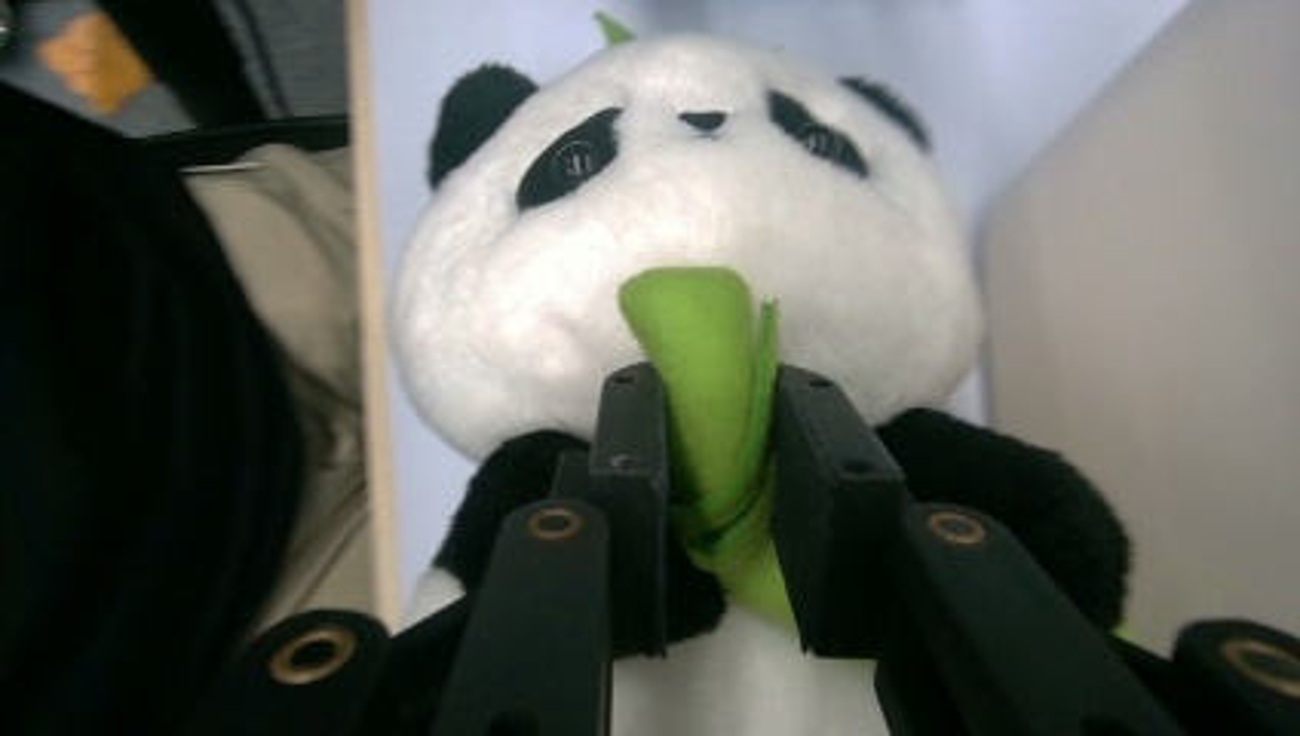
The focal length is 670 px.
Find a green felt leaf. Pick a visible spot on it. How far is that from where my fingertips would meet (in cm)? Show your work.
Where the fingertips would meet: at (702, 407), depth ≈ 11.2 cm
Green felt leaf: at (697, 329), depth ≈ 9.8 cm
Forward = object depth - fingertip depth = 9.8 - 11.2 = -1.4 cm
Right of the fingertips ≈ -0.2 cm
Down from the fingertips ≈ -1.2 cm
Total distance = √(forward² + right² + down²) = √((-1.4)² + (-0.2)² + (-1.2)²) = 1.9 cm
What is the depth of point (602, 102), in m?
0.127
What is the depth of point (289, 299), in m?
0.332
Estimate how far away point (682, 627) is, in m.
0.091
